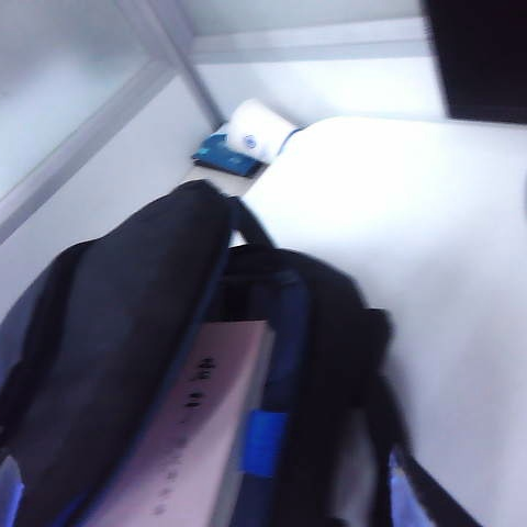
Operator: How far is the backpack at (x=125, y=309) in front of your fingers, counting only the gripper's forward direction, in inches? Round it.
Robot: 8 inches.
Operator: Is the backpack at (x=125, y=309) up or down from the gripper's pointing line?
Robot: Down.
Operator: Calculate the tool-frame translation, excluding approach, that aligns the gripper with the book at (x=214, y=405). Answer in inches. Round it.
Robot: 1 inch to the left; 8 inches down.
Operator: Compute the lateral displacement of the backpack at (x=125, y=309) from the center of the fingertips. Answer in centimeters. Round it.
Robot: 8 centimeters to the left.
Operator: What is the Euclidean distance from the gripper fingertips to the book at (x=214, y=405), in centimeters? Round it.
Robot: 27 centimeters.
